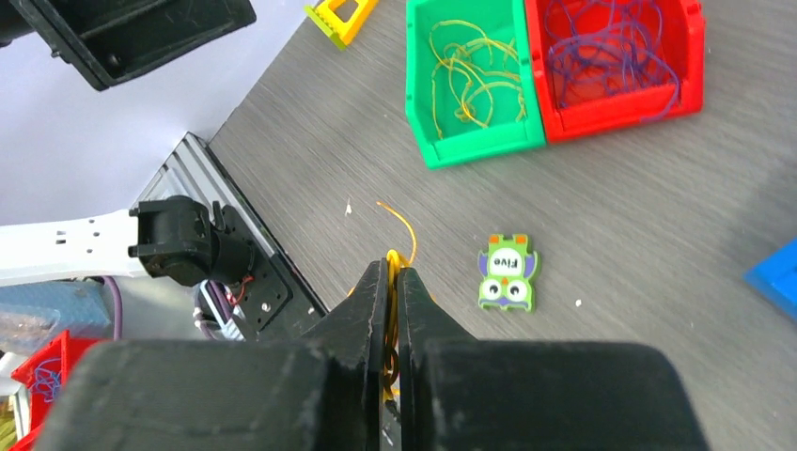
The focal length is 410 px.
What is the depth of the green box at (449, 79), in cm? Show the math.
True size ≈ 12.0 cm
Opposite edges: (406, 87), (530, 67)
Size in pixels = √((530 − 406)² + (87 − 67)²) = 126 px
Depth = focal length × true size ÷ size in pixels = 410 × 12.0 ÷ 126 = 39.0 cm
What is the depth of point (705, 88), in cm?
35.0
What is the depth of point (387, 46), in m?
0.55
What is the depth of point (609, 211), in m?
0.36
